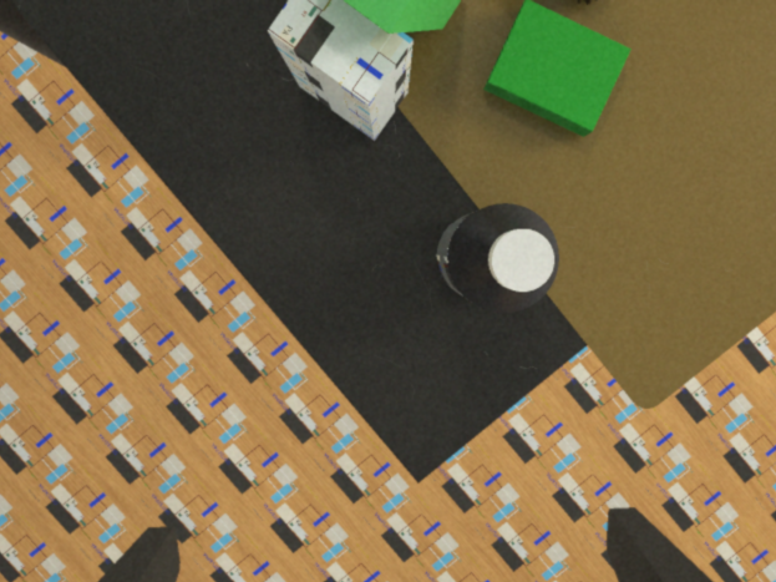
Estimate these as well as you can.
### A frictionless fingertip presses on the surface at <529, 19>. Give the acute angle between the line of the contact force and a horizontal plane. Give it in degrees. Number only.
90

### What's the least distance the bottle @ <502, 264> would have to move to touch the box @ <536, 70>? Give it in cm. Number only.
8.1

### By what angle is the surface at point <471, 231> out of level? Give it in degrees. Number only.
65

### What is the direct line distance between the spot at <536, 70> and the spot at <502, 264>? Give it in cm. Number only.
21.9

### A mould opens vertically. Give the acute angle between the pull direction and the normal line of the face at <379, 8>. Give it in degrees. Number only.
20

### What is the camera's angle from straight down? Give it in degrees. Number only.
3

